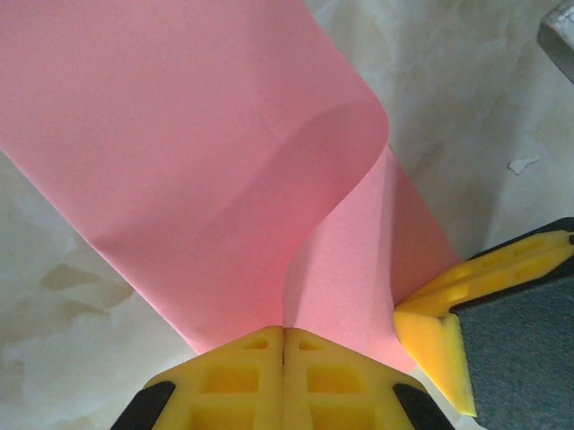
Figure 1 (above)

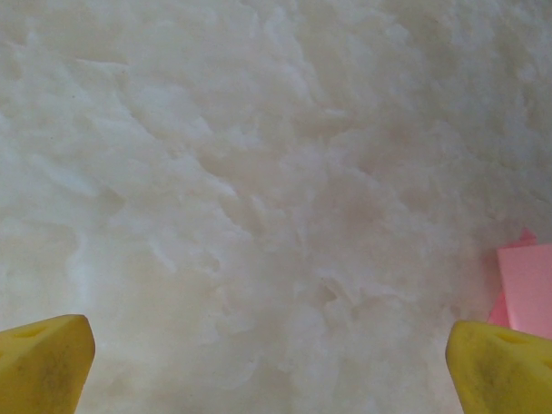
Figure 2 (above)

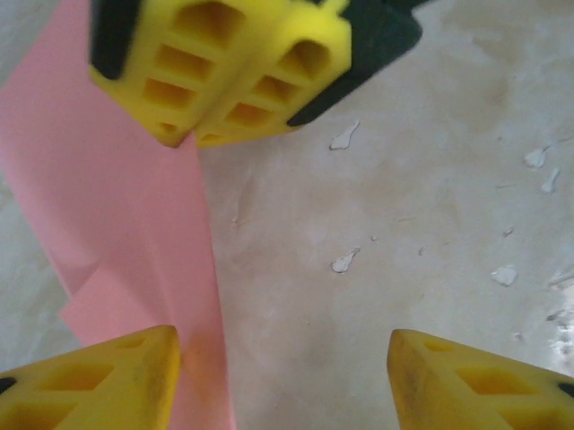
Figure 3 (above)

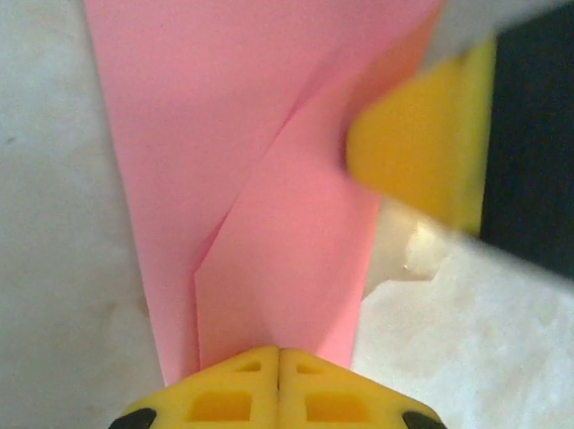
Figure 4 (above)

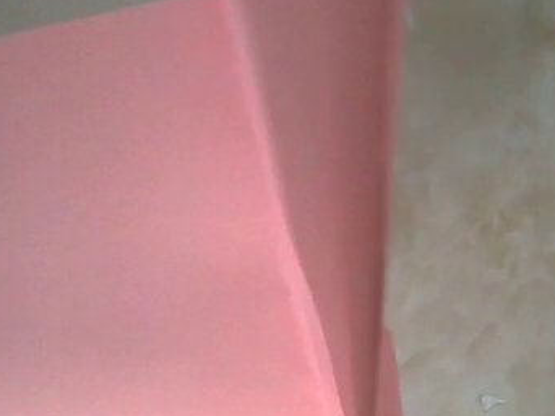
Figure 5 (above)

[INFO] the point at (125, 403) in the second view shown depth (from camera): 15.4 cm
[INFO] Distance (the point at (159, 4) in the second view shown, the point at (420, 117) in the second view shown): 17.8 cm
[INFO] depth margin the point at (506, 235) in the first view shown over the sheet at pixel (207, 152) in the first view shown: 4.1 cm
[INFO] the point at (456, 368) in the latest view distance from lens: 22.6 cm
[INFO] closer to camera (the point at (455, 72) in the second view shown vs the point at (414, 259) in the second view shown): the point at (414, 259) in the second view shown
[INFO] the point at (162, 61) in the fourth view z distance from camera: 8.2 cm
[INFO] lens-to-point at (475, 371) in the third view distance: 7.1 cm
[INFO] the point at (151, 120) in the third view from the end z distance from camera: 8.2 cm
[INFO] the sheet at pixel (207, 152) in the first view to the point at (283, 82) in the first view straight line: 3.4 cm
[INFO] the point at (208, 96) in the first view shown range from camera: 10.9 cm
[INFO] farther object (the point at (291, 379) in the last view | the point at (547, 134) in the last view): the point at (547, 134) in the last view
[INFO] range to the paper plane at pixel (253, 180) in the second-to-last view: 9.0 cm
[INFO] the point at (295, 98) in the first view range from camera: 11.7 cm
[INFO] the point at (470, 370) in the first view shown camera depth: 9.9 cm
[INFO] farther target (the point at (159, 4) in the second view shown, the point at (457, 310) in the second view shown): the point at (457, 310) in the second view shown
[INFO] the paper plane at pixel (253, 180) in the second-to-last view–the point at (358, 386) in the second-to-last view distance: 4.7 cm
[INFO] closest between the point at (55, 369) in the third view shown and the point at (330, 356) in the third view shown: the point at (55, 369) in the third view shown
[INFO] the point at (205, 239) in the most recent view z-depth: 17.1 cm
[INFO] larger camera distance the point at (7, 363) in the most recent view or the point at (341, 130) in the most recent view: the point at (341, 130) in the most recent view
